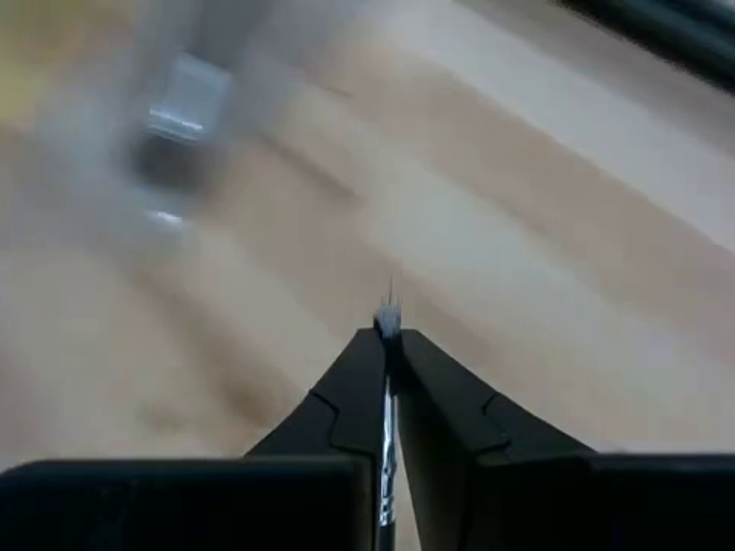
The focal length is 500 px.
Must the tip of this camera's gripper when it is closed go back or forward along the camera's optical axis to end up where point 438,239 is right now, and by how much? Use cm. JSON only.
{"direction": "forward", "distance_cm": 11.9}

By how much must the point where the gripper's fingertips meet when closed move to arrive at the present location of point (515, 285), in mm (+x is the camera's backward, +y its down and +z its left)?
(-108, -14, -57)

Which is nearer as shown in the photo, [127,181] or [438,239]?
[438,239]

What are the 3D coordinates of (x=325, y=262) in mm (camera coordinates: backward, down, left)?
(-241, -6, 20)

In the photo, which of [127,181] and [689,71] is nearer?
[689,71]

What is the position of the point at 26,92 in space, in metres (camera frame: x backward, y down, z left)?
(-0.305, -0.116, 0.215)

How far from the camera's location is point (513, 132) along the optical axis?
8.89 inches

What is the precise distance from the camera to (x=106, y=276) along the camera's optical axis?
0.893 feet

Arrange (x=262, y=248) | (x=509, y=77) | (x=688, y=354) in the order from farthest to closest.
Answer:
(x=262, y=248), (x=509, y=77), (x=688, y=354)

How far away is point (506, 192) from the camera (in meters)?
0.223

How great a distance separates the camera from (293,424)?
6.7 cm

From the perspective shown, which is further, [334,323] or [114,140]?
[114,140]

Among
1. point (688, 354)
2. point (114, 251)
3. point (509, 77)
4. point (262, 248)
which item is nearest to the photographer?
point (688, 354)

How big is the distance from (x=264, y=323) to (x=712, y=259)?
195 mm

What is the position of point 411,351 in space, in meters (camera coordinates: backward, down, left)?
(-0.096, 0.014, -0.008)

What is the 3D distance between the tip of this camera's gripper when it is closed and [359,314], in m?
0.124

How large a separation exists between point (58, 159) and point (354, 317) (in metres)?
0.208

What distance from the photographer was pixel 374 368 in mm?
87

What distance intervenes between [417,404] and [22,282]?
29.3 centimetres

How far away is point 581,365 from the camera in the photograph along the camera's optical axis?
0.207 meters

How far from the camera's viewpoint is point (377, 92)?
245 millimetres

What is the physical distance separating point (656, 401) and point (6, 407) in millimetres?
332

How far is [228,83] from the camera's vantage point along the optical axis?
266mm

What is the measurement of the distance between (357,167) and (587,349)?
131 mm

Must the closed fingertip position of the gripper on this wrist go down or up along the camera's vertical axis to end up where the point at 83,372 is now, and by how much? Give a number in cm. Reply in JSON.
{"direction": "down", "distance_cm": 3.6}

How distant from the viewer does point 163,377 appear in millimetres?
255

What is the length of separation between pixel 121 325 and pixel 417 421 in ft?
0.744
